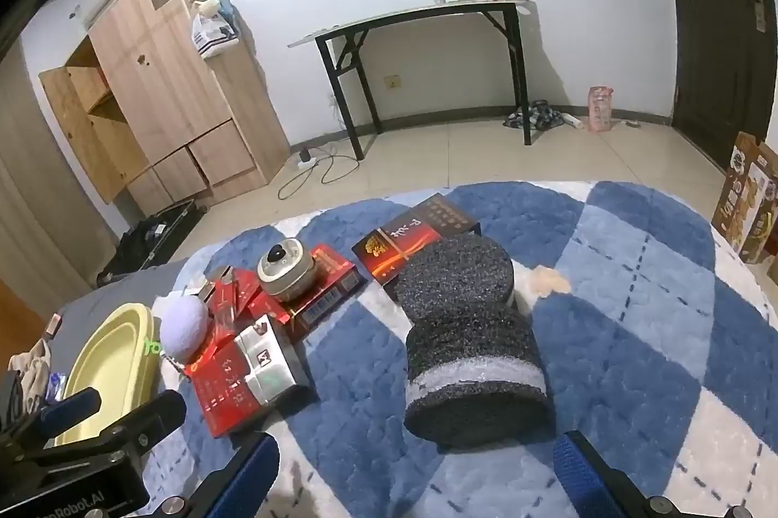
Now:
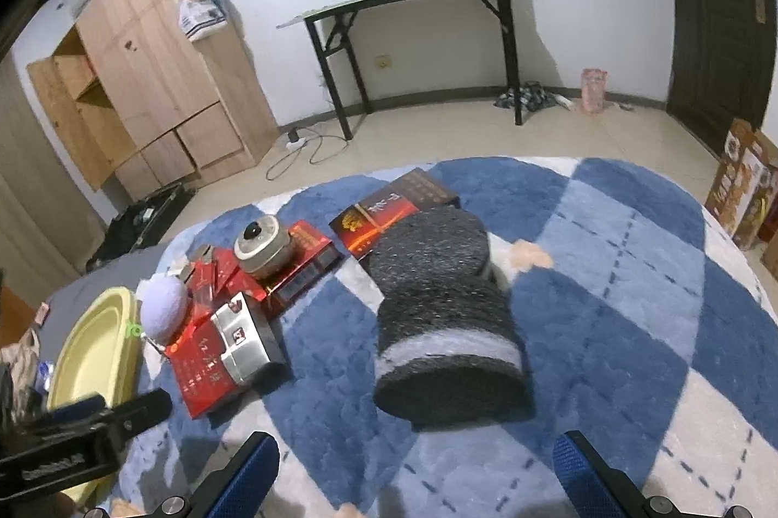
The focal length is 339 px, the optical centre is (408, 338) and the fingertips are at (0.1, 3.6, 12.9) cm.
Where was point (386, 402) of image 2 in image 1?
[417, 426]
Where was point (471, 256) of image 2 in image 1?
[497, 284]
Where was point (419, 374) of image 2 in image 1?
[452, 399]
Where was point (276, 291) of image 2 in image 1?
[299, 314]
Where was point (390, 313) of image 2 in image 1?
[420, 340]
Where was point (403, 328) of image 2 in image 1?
[435, 355]
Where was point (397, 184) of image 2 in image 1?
[418, 209]
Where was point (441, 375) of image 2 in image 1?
[472, 400]
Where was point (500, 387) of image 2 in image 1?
[525, 410]
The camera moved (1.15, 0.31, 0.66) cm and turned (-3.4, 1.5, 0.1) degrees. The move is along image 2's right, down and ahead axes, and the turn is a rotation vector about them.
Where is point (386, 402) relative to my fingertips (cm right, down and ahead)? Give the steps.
Match in image 1: (417, 426)
Lens distortion: small
With the camera's turn undone = (417, 426) rotated by (3.4, -1.5, -0.1) degrees = (408, 405)
Disparity in x = 408 - 386 = 22 px
Pixels from centre = 408 - 408 = 0 px
Depth = (focal length * move right - pixels from centre * move ahead) / disparity = (339 * 1.15 - 0 * 0.66) / 22 = (389.85 - 0) / 22 = 389.85 / 22 = 17.7 cm
Right of the camera = (x - centre x) * depth / focal length = (386 - 408) * 17.7 / 339 = -1.1 cm
Down from the camera = (y - centre y) * depth / focal length = (402 - 338) * 17.7 / 339 = 3.3 cm
Offset = (right, down, depth) - fingertips = (-1.1, 3.3, 17.7) - (0.1, 3.6, 12.9) = (-1.2, -0.3, 4.8) cm
Between the fingers? no
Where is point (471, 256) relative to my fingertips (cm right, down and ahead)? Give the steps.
Match in image 1: (497, 284)
Lens distortion: small
With the camera's turn undone = (497, 284) rotated by (3.4, -1.5, -0.1) degrees = (488, 263)
Disparity in x = 488 - 471 = 17 px
Pixels from centre = 488 - 408 = 80 px
Depth = (focal length * move right - pixels from centre * move ahead) / disparity = (339 * 1.15 - 80 * 0.66) / 17 = (389.85 - 52.8) / 17 = 337.05 / 17 = 19.8 cm
Right of the camera ~ 3.8 cm
Down from the camera ~ -4.9 cm
Offset = (right, down, depth) - fingertips = (3.8, -4.9, 19.8) - (0.1, 3.6, 12.9) = (3.7, -8.5, 6.9) cm
Between the fingers? no
